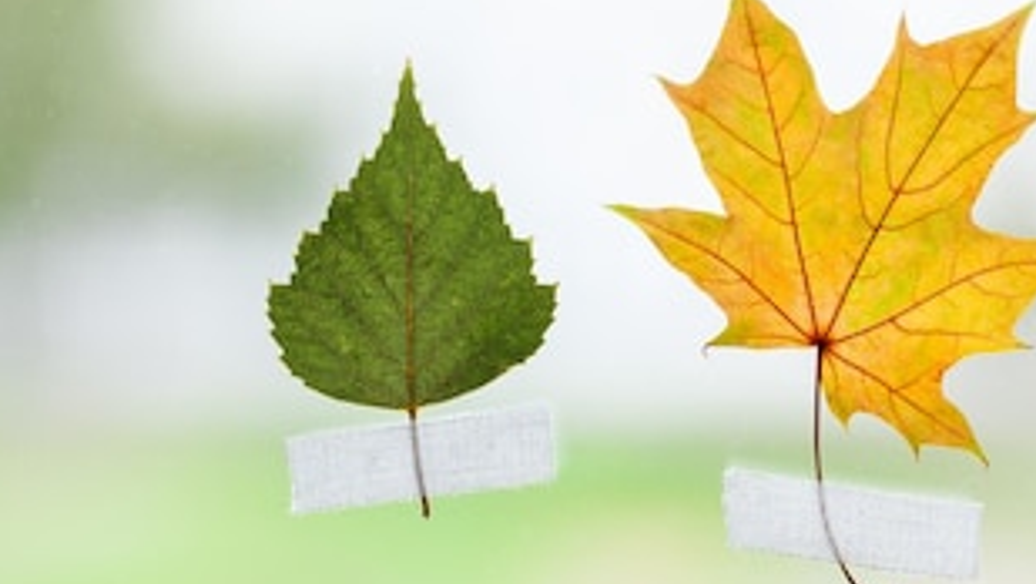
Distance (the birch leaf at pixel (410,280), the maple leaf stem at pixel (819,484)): 0.076 m
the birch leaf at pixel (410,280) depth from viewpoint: 0.498 m
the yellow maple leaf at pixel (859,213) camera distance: 0.489 m
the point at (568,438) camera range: 0.502 m
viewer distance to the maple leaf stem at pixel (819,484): 0.498 m
